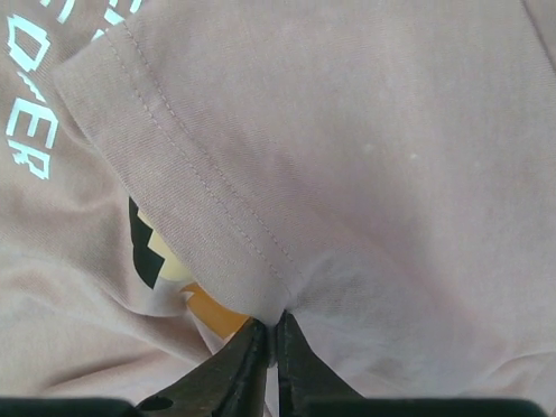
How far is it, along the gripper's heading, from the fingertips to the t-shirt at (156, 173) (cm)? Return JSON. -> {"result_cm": 1.9}
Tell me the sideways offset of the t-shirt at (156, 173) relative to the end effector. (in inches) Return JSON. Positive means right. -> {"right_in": -1.3}
